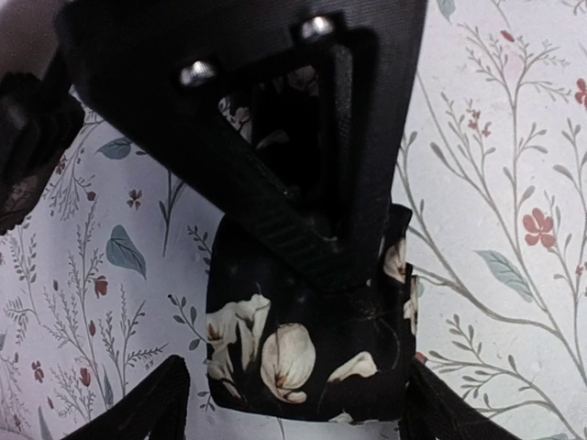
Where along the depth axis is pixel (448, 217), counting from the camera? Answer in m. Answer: 0.102 m.
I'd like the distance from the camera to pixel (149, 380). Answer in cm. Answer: 7.3 cm.
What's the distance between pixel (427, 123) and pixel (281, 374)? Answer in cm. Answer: 10.2 cm.
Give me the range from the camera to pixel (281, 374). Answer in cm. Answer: 7.2 cm.
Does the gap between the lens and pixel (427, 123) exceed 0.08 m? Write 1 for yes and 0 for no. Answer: 1
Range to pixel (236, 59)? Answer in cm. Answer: 4.5 cm.
